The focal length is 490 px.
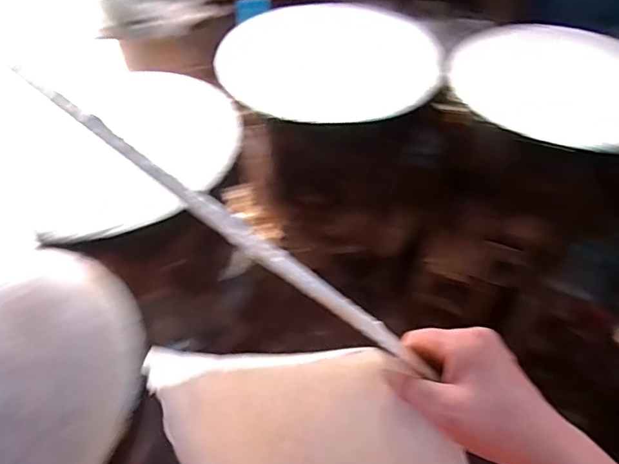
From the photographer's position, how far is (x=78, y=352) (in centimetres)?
53.3

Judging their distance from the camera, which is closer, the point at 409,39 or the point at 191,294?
the point at 191,294

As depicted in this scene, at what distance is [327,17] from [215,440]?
0.836 m

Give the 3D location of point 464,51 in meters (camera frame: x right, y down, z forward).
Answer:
(0.286, -0.332, 0.909)

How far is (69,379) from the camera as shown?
0.518 meters

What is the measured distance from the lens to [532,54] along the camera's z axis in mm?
882

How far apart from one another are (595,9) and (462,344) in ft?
3.522

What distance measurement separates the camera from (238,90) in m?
0.853

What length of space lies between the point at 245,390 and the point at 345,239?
636 millimetres

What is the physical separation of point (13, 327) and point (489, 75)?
79.9cm

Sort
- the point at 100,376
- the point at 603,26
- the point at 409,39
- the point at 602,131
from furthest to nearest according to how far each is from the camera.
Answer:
the point at 603,26 → the point at 409,39 → the point at 602,131 → the point at 100,376

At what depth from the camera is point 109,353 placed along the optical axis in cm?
53.8

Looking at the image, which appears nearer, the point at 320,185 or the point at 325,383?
the point at 325,383

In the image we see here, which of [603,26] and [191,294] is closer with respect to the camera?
[191,294]

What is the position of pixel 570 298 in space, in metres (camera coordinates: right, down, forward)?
(0.531, 0.134, 0.982)

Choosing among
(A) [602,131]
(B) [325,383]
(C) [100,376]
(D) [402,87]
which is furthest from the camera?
(D) [402,87]

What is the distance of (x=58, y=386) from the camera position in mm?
512

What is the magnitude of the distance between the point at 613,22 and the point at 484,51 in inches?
14.99

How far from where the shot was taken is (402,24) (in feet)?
3.214

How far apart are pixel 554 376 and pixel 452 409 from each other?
3.075 ft

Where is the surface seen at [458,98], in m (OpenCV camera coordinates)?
(0.252, -0.225, 0.831)

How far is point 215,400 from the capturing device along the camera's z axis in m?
0.463

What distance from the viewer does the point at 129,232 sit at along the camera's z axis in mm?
676
